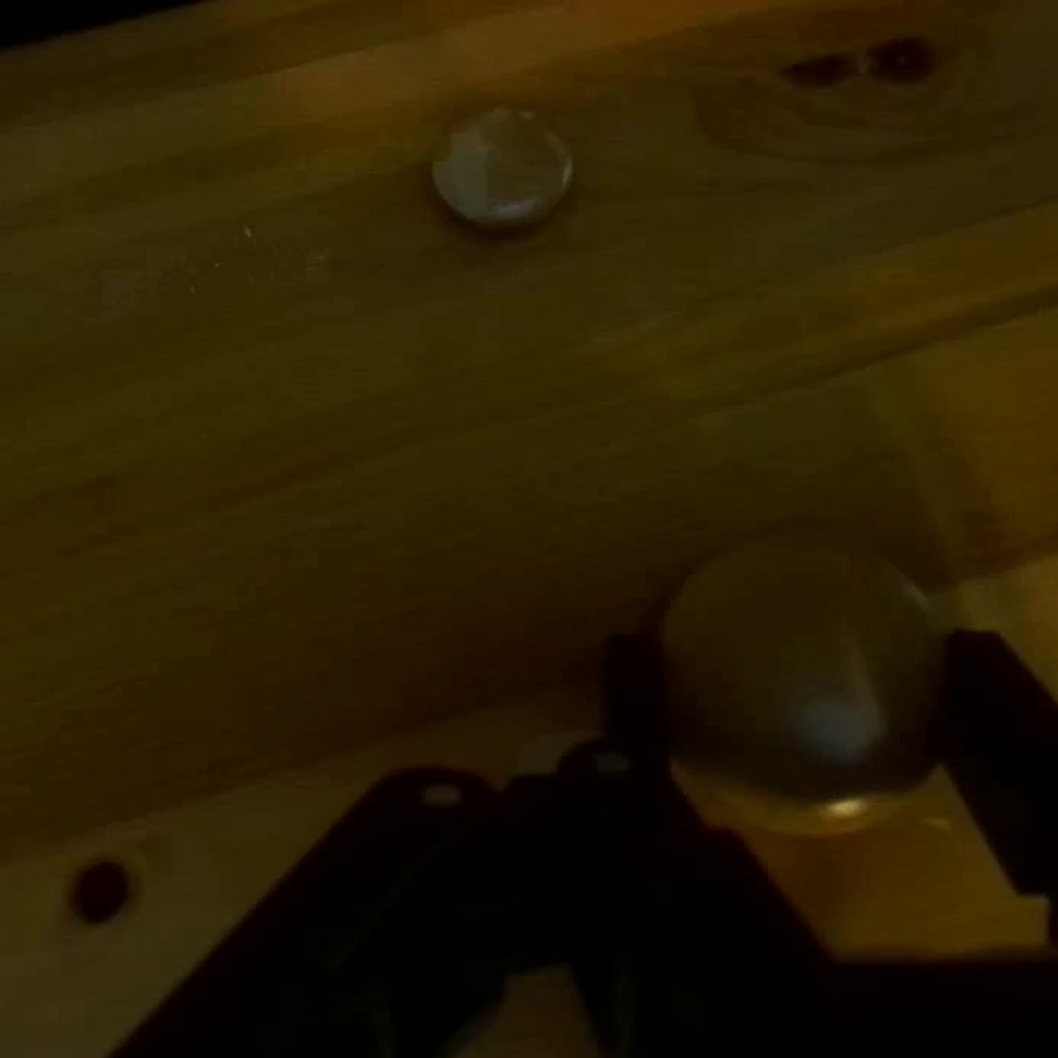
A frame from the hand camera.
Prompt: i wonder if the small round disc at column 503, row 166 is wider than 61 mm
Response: no

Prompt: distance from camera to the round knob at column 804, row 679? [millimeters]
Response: Approximately 160 mm.

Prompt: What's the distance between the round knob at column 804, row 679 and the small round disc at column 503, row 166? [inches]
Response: About 9.8 in, straight-line.

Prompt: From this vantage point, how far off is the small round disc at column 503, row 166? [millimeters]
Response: The camera is 356 mm from the small round disc at column 503, row 166.

